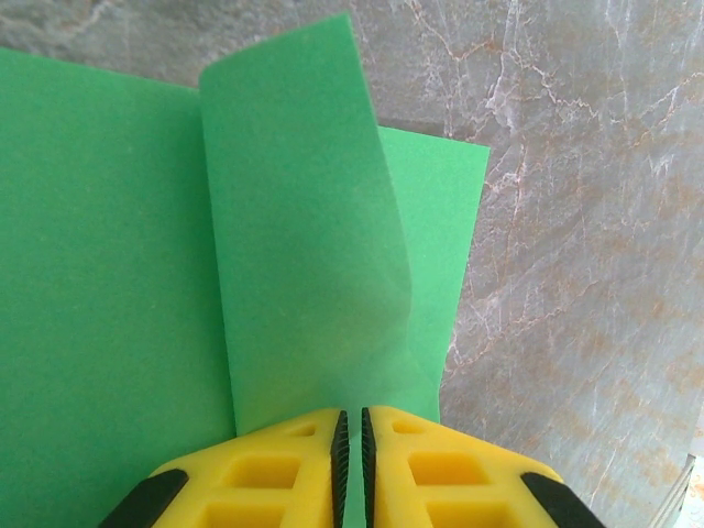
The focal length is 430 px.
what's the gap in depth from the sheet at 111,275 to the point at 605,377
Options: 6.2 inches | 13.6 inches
6.2 inches
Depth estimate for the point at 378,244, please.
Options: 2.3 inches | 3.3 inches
3.3 inches
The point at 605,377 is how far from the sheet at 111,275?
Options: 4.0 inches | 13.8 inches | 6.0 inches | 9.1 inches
9.1 inches
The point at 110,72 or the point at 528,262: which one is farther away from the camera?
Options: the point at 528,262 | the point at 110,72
the point at 528,262
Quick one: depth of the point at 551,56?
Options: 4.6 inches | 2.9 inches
4.6 inches
